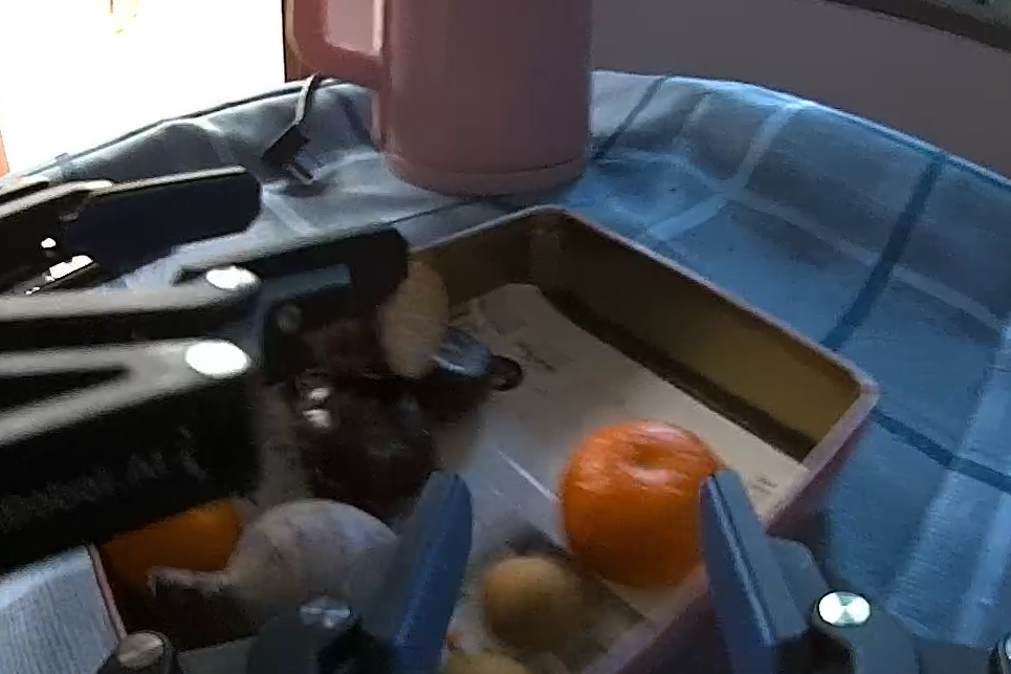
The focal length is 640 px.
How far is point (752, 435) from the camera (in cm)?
21.9
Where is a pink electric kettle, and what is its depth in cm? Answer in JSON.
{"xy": [479, 73], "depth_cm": 33.6}
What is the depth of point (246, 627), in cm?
10.5
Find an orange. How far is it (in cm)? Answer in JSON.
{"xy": [630, 485], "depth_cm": 15.6}
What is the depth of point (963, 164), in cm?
34.1
